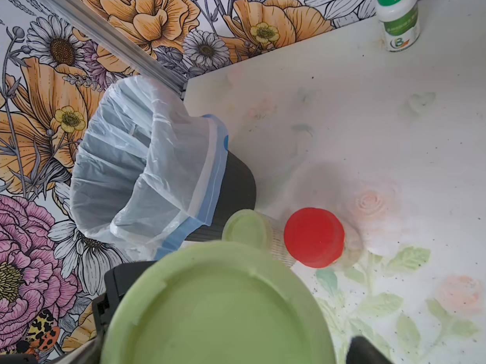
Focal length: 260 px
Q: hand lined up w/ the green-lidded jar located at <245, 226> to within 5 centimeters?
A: No
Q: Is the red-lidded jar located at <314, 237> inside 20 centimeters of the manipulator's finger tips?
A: No
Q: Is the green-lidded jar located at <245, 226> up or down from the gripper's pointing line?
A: down
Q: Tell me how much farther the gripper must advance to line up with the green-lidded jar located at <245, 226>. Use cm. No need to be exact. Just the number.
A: 26
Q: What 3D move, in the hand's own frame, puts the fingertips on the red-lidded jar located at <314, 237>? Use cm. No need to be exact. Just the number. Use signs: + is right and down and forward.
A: [10, 9, 21]
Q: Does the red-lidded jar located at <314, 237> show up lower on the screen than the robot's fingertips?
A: No
